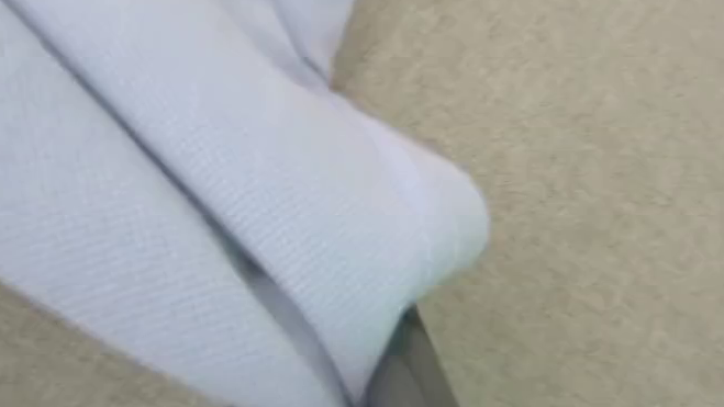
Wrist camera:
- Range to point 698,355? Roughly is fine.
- 17 centimetres
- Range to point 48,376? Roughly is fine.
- 12 centimetres
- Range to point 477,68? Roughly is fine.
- 16 centimetres
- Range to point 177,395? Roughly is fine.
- 12 centimetres
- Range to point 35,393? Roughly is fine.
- 12 centimetres
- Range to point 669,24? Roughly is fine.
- 20 centimetres
